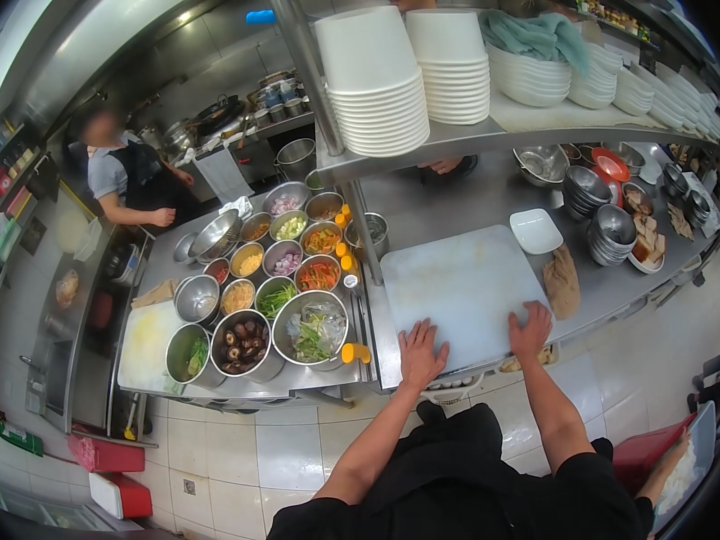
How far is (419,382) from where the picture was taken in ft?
1.68

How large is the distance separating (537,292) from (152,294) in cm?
129.3

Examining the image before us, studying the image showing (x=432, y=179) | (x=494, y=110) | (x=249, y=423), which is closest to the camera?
(x=494, y=110)

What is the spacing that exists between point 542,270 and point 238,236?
90.3 cm

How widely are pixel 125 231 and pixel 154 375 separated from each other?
1593 mm

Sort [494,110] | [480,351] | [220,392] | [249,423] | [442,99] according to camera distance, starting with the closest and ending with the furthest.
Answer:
1. [442,99]
2. [494,110]
3. [480,351]
4. [220,392]
5. [249,423]

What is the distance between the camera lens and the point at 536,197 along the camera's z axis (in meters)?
0.81

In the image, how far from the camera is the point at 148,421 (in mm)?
1194

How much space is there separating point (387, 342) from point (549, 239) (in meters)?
0.53

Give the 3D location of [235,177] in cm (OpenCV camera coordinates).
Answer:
(-86.0, -64.2, 170.3)

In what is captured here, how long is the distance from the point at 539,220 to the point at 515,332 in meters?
0.36

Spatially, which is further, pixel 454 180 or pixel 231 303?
pixel 454 180

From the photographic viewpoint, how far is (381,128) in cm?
35.4

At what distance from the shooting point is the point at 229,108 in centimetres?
153.2

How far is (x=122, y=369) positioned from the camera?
0.69 m

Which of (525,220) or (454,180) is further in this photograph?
(454,180)

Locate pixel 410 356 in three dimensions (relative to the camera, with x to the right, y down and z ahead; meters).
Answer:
(0.108, 0.183, 0.561)

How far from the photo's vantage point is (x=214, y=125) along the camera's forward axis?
1521 millimetres

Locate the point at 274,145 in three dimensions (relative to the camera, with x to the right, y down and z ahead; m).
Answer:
(-0.523, -0.771, 1.530)

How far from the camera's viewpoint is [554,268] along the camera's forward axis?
610 mm

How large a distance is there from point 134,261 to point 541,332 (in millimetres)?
2182

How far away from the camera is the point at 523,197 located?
2.761 ft

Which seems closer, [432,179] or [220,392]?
[220,392]
